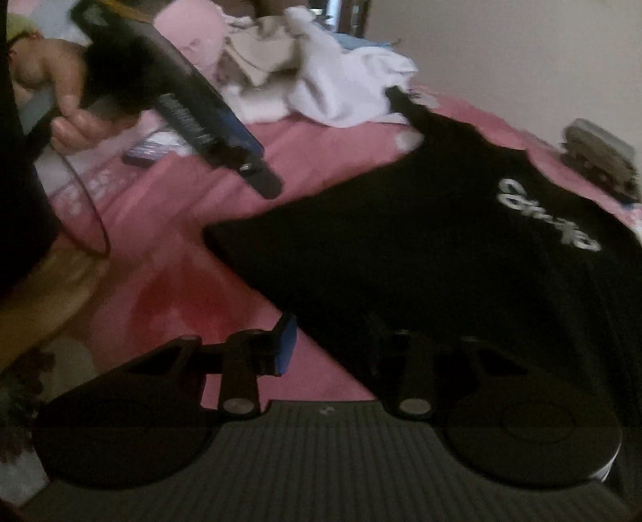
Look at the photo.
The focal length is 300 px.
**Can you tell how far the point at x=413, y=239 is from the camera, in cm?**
Depth: 26.6 cm.

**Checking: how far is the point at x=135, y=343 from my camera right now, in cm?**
Roughly 18.4 cm from the viewpoint.

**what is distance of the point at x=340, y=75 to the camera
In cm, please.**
Approximately 40.1 cm.

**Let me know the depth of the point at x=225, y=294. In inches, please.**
The camera is 8.7 in from the point at x=225, y=294.

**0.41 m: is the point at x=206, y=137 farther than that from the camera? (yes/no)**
no

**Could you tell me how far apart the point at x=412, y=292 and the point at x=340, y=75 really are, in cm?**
approx 36.9 cm

